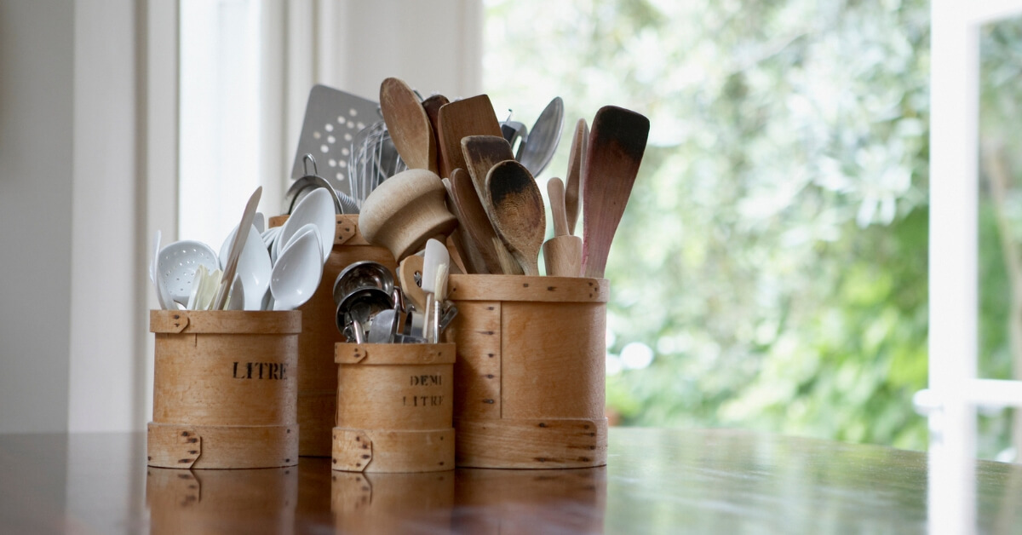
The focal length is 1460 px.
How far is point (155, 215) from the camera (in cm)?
167.3
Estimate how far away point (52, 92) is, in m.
1.583
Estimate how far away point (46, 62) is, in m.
1.582
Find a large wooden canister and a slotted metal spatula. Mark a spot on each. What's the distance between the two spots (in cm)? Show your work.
Large wooden canister: pixel (327, 336), depth ~ 105.8 cm
Slotted metal spatula: pixel (332, 132), depth ~ 127.8 cm
Offset in the image plane ~ 17.0 cm
Depth offset = 127.8 - 105.8 = 22.0 cm
Straight-line distance = sqrt(offset in the image plane**2 + depth offset**2) = sqrt(17.0**2 + 22.0**2) = 27.8 cm
